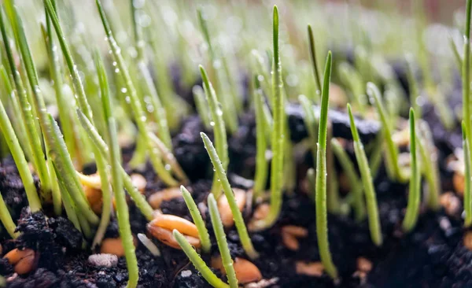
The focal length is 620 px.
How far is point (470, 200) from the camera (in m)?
0.086
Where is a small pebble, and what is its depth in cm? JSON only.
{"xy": [103, 260], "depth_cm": 7.9}
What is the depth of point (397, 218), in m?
0.099
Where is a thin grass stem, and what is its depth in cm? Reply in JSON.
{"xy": [366, 184], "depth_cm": 8.5}
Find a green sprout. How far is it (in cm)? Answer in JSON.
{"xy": [322, 177], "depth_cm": 7.8}
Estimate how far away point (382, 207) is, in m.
0.102
